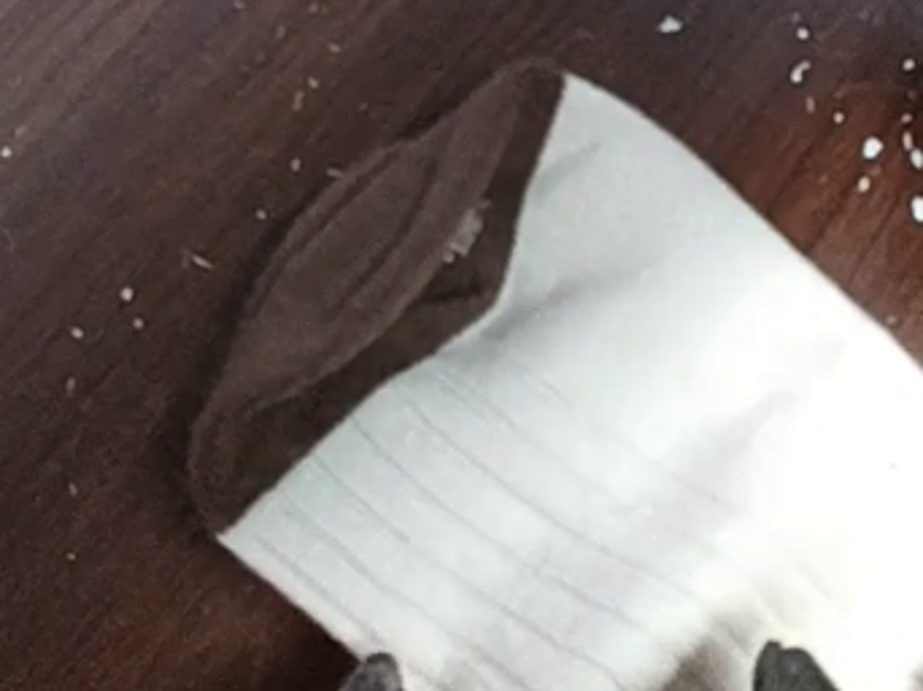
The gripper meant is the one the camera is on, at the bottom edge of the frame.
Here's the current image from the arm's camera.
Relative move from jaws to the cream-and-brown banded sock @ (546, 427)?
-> Left: 0.5 cm, then up: 2.0 cm, then forward: 2.4 cm.
